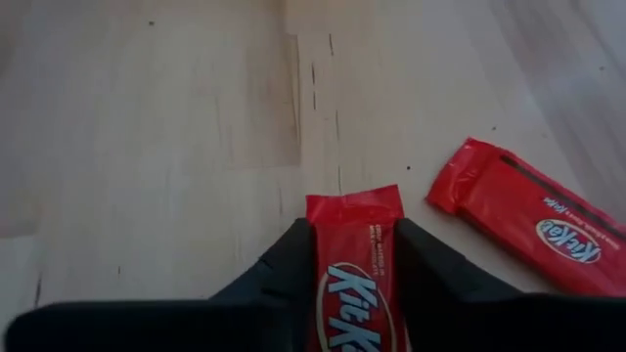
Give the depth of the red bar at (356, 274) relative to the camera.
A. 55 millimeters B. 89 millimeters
B
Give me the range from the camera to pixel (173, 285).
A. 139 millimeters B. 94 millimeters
B
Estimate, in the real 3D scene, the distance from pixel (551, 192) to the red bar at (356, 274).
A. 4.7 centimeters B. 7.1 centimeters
B
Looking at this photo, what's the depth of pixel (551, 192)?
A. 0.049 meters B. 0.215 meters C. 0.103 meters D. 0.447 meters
C
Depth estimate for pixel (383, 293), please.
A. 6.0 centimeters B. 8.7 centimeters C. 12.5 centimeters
B
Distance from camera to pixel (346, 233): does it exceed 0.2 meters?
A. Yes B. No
B
